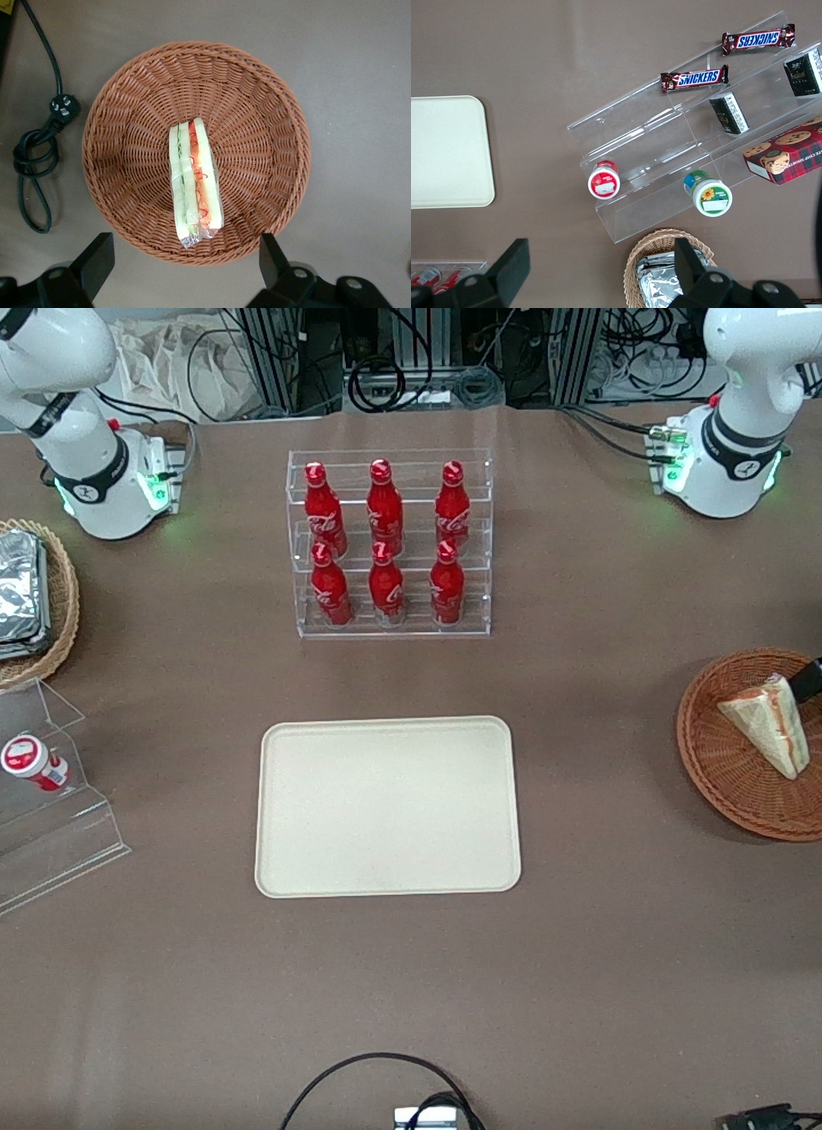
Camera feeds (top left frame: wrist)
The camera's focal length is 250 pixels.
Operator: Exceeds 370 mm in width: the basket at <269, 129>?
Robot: no
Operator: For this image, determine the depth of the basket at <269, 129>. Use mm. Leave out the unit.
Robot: 346
